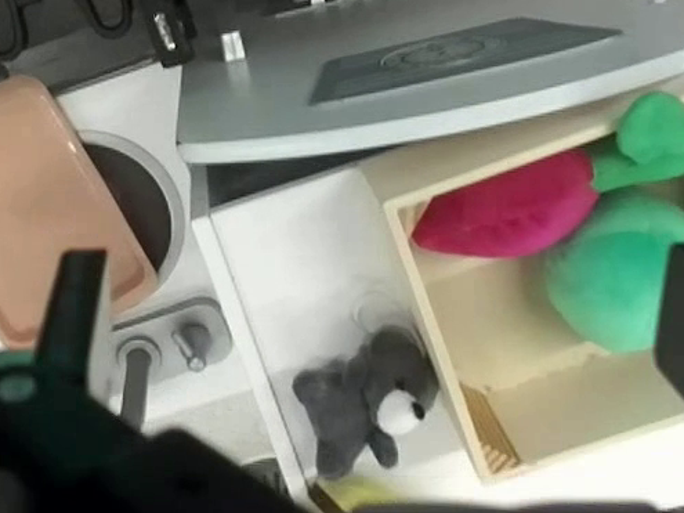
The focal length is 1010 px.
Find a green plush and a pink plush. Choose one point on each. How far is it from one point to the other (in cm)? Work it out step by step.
Green plush: pixel (611, 259), depth ≈ 40.0 cm
Pink plush: pixel (513, 215), depth ≈ 39.3 cm
Gap across the image ≈ 4.4 cm
Depth gap = 40.0 - 39.3 = 0.7 cm
Straight-line distance = √(gap across the image² + depth gap²) = √(4.4² + 0.7²) = 4.5 cm
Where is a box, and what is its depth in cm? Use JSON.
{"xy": [549, 397], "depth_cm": 45.5}
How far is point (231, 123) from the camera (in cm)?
45.1
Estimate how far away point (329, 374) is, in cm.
45.5
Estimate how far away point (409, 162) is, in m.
0.419
